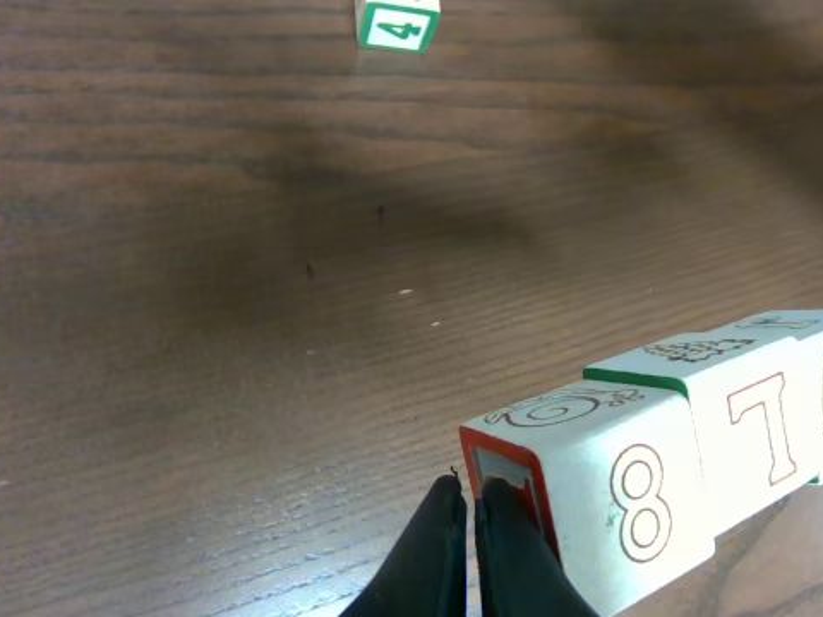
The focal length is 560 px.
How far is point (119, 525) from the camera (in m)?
0.18
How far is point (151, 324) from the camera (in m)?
0.20
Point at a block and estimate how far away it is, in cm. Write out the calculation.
Pixel: (381, 28)
Edge pixels: (357, 26), (436, 26)
Span in pixels = 436 - 357 = 79 px
Actual span ≈ 3.2 cm
Distance = focal length * actual span / span in pixels = 560 * 3.2 / 79 = 22.7 cm
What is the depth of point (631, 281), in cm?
26.4
